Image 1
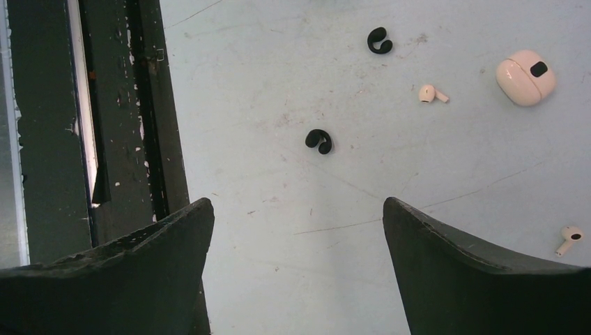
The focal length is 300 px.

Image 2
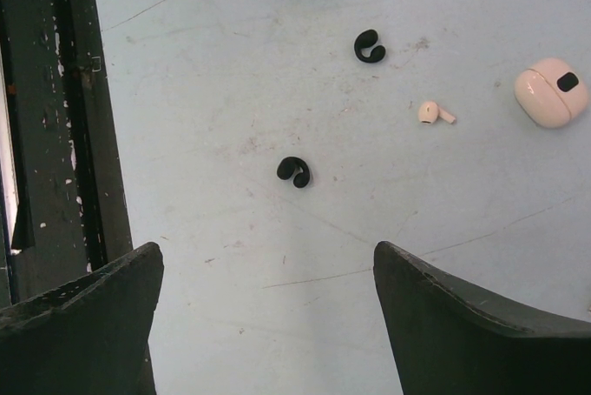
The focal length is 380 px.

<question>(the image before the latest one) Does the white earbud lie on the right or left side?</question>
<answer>Right.</answer>
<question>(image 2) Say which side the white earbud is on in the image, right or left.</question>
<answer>Right.</answer>
